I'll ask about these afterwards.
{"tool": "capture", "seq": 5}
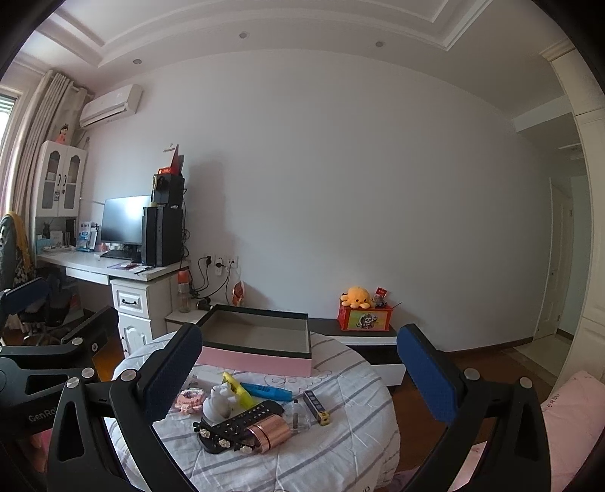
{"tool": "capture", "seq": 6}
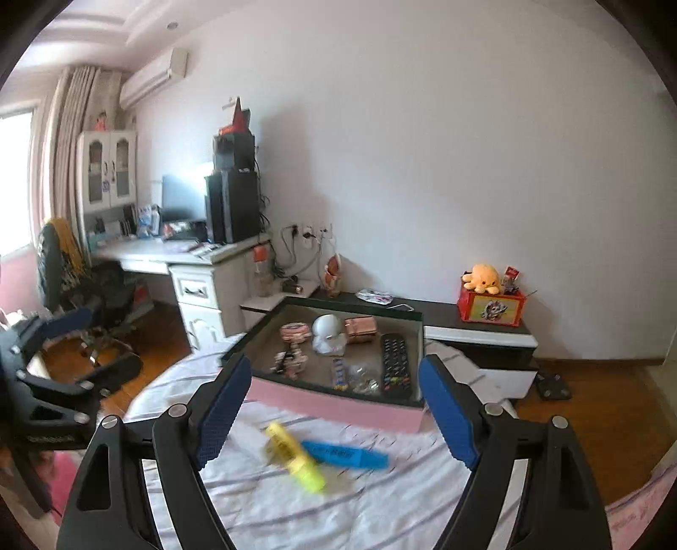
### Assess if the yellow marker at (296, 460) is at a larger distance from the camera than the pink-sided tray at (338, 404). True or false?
false

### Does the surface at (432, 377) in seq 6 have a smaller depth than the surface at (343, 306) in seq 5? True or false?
true

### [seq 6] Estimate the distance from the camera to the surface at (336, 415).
29.5 cm

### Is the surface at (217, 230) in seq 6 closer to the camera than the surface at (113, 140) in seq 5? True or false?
true

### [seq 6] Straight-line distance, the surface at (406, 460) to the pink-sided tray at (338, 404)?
10.5 cm

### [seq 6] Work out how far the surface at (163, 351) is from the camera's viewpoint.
149.6 cm

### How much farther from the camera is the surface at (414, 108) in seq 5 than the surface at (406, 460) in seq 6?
118.4 cm

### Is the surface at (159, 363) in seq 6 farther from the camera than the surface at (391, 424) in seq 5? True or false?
true

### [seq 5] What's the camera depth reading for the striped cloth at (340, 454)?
23.2 cm

